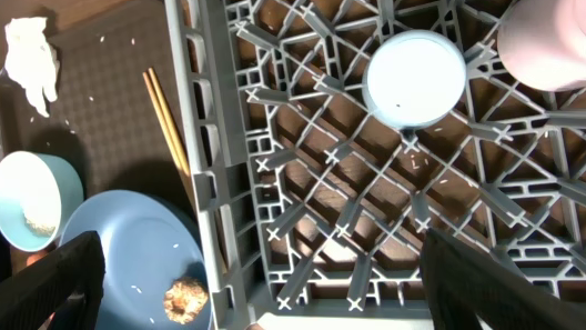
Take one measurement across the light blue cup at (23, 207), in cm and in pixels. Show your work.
Real size ≈ 12.0 cm
Edges: (5, 236), (58, 156)
Apparent size = √((58 − 5)² + (236 − 156)²) = 96 px
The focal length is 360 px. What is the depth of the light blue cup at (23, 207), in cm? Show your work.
Depth = focal length × real size ÷ apparent size = 360 × 12.0 ÷ 96 = 45.0 cm
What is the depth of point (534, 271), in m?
0.279
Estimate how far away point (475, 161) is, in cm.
29.2
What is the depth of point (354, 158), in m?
0.336
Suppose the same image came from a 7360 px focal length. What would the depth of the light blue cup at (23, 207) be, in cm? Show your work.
Depth = focal length × real size ÷ apparent size = 7360 × 12.0 ÷ 96 = 920.0 cm
